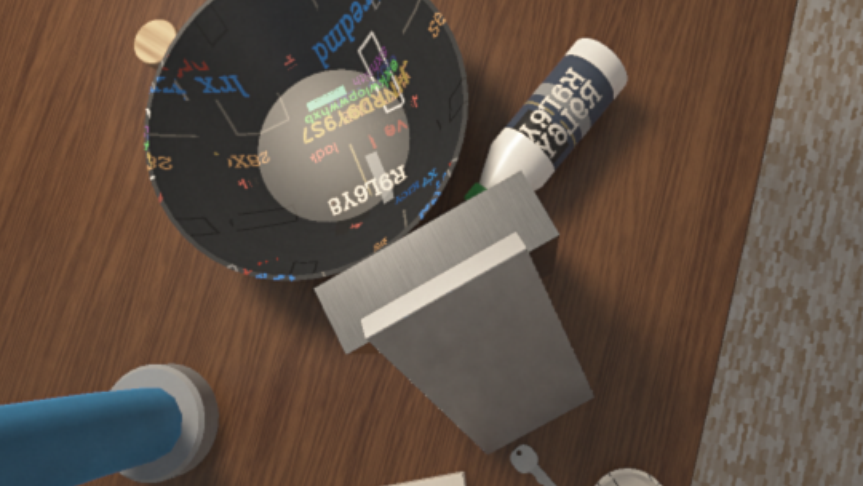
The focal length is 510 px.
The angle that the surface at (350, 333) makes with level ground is 0°.
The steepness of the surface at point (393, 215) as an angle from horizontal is 47°.
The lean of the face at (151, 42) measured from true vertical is 90°.
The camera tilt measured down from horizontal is 73°.
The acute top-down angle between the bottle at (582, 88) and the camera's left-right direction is 49°.
